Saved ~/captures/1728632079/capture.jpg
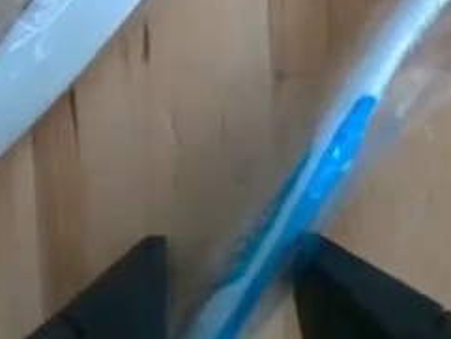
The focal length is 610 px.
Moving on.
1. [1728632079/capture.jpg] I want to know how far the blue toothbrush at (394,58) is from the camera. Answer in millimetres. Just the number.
105
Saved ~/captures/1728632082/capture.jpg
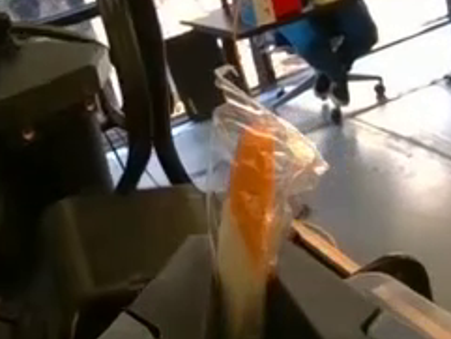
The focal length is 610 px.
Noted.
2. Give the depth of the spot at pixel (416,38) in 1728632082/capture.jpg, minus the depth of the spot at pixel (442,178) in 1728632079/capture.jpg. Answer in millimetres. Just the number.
3983
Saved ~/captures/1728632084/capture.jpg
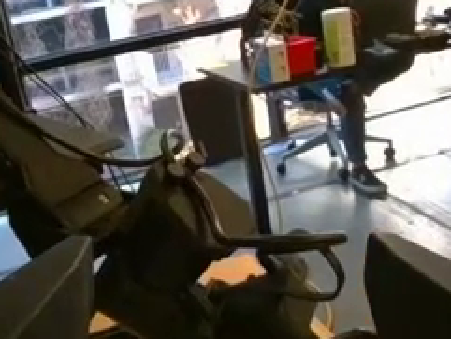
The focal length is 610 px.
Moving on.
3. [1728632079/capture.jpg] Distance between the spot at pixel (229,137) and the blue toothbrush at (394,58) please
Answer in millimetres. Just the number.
31
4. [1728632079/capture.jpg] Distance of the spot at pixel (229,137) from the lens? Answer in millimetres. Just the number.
105
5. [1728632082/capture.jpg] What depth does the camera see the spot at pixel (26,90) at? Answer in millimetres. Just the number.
197
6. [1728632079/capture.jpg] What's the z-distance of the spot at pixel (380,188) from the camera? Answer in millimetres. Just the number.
108
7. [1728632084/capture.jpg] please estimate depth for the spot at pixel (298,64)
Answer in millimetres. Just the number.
2395
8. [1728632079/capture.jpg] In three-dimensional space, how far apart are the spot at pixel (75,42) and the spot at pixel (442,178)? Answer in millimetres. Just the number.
67
